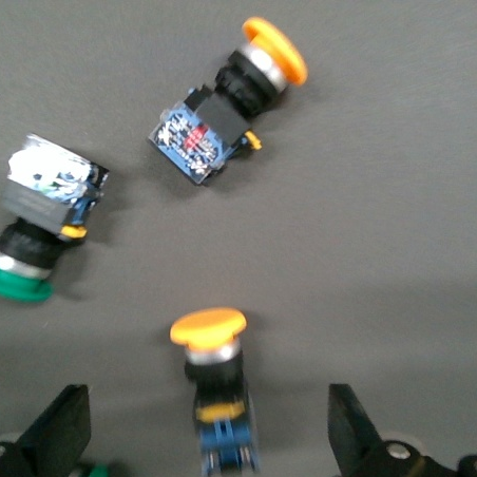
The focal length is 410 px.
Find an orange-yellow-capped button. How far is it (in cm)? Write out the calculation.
Pixel: (207, 329)
Edges: (171, 338), (244, 322)
Size in pixels = sqrt((244 - 171)^2 + (338 - 322)^2) = 75 px
Physical size: about 3.8 cm
Distance from the camera = focal length * physical size / size in pixels = 410 * 3.8 / 75 = 20.8 cm
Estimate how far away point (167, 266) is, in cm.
22.5
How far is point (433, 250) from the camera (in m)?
0.221
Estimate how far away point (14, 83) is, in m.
0.214
